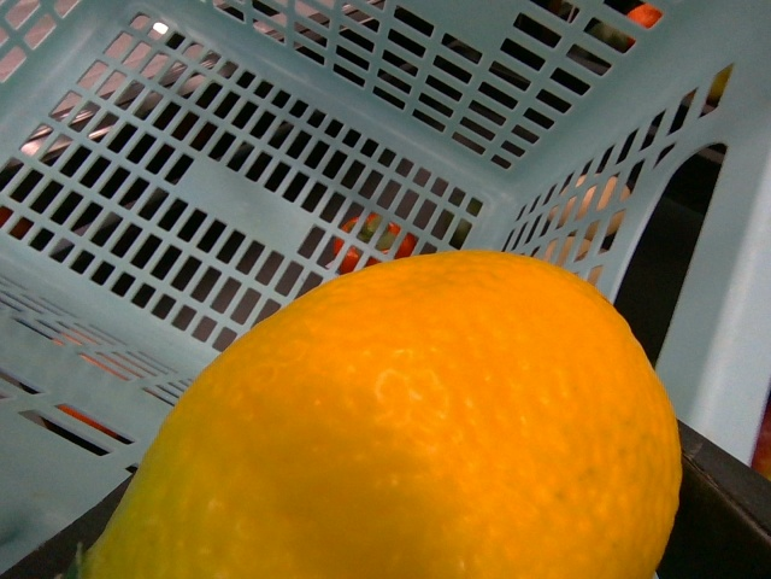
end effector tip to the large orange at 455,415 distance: 1.8 inches
